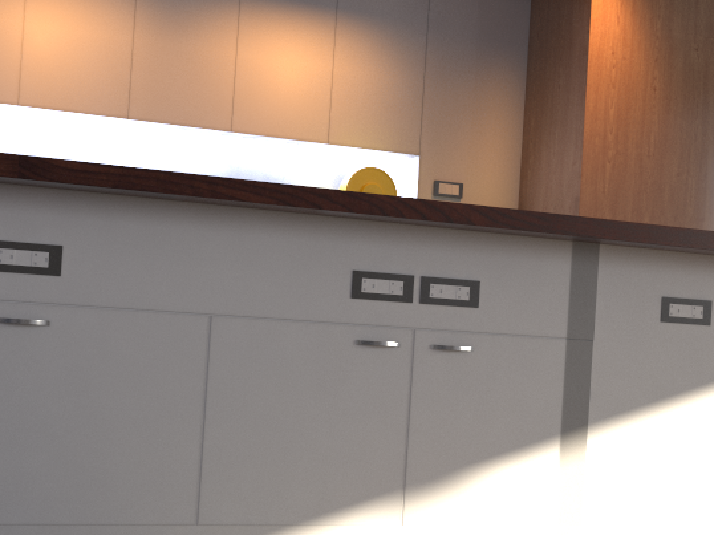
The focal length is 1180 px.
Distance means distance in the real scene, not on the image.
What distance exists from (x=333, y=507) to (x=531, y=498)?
54 cm

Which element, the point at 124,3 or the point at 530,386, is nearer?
the point at 530,386

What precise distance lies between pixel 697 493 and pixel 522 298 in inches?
29.8

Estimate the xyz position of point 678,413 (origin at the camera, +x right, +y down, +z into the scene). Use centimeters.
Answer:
(86, 39, 318)

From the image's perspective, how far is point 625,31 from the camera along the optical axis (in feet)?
18.6

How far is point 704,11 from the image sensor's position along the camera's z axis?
5851 millimetres

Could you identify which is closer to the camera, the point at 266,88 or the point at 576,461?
the point at 576,461

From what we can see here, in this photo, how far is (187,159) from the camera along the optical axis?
5.64m

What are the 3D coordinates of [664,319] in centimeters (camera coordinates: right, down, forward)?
(82, 14, 316)

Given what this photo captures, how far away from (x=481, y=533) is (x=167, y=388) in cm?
89

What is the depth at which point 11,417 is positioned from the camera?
98.6 inches

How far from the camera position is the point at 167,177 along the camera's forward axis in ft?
8.31

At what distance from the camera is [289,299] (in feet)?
9.05

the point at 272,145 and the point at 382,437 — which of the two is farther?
the point at 272,145

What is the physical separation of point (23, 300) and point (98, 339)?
18cm

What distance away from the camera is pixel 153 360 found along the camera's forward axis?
2628mm

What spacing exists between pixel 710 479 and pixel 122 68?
325 centimetres

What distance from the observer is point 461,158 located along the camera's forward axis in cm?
594

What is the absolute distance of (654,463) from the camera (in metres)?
3.14

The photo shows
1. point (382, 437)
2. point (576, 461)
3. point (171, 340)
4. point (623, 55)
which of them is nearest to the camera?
point (171, 340)

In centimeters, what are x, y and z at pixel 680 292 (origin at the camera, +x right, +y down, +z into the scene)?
(87, 7, 319)

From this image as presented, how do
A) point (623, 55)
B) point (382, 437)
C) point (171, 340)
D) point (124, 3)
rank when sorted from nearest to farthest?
point (171, 340), point (382, 437), point (124, 3), point (623, 55)

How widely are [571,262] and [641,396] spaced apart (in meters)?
0.42
